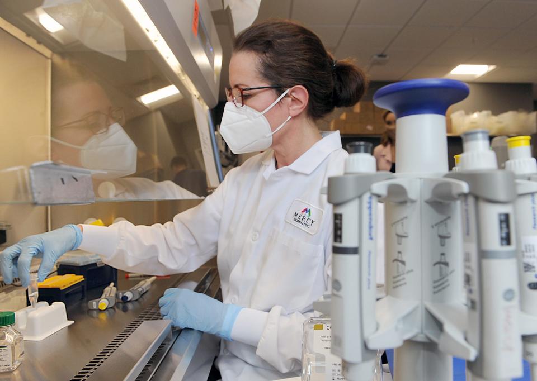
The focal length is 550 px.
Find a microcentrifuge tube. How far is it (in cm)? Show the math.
Pixel: (33, 289)
Endpoints: (33, 272), (33, 307)
Size in the image = 307 - 272 = 35 px
Physical size ≈ 5.6 cm
Depth = focal length · physical size / size in the image = 550 · 5.6 / 35 = 88.0 cm
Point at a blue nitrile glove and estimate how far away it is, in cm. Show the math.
Pixel: (198, 312)
Endpoints: (158, 300), (234, 323)
Size in the image = √((234 - 158)² + (323 - 300)²) = 79 px
Physical size ≈ 14.2 cm
Depth = focal length · physical size / size in the image = 550 · 14.2 / 79 = 98.9 cm
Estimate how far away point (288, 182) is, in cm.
108.7
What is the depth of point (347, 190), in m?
0.511
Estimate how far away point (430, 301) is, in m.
0.538
